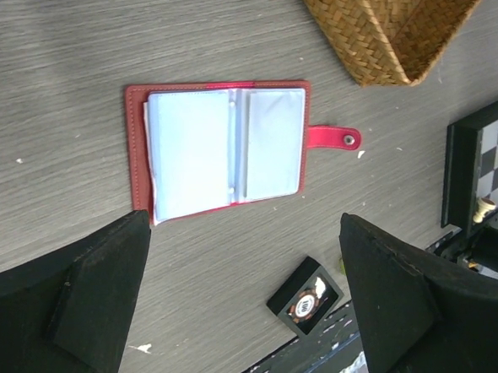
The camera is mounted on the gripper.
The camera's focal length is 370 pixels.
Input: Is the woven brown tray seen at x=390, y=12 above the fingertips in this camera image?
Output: yes
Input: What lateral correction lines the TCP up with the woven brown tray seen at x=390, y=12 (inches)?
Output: 5.5 right
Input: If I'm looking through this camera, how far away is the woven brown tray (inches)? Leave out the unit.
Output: 13.8
